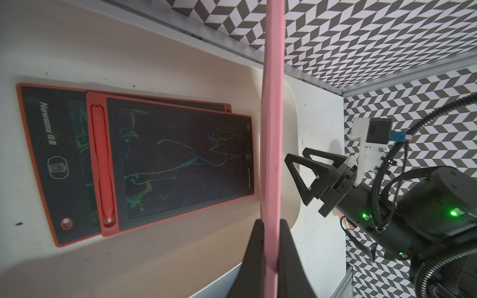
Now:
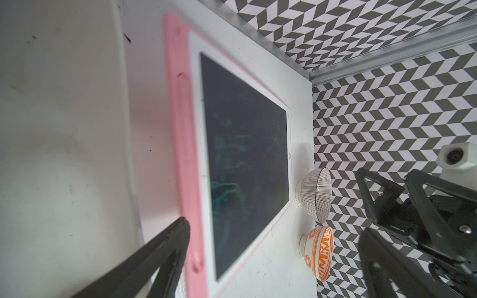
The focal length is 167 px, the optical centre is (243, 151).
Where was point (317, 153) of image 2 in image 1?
[346, 147]
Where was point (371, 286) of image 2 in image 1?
on the gripper
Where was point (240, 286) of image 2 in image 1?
[295, 220]
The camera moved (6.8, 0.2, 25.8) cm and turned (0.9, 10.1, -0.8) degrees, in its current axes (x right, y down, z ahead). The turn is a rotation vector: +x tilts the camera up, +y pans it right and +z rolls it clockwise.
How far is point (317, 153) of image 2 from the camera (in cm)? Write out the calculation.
Same point in image 1: (346, 147)
Lens distortion: small
With the camera's turn undone = (346, 147) rotated by (-0.9, -10.1, 0.8) degrees = (309, 151)
Shift in x = 309 − 317 = -8 px, too small to triangulate
Depth ≈ 62.8 cm
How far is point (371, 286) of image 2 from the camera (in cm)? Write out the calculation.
Same point in image 1: it moves with the camera, so can't triangulate
Depth ≈ 8.0 cm
